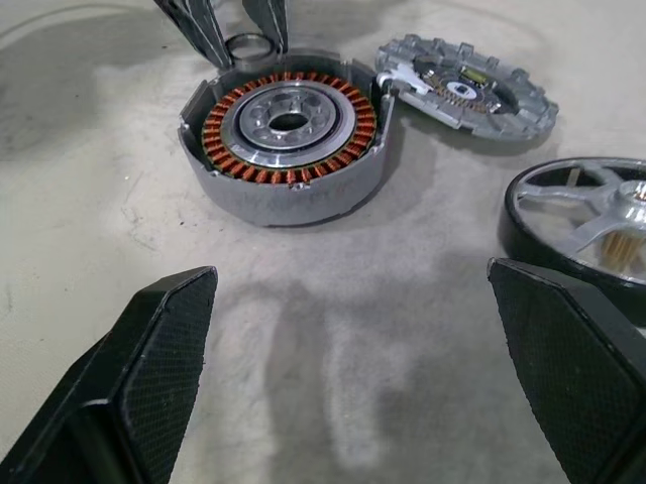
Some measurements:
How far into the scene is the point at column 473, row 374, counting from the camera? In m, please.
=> I'd say 0.133 meters.
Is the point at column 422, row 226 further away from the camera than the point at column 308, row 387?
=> Yes.
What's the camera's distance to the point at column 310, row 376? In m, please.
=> The camera is 0.136 meters from the point at column 310, row 376.
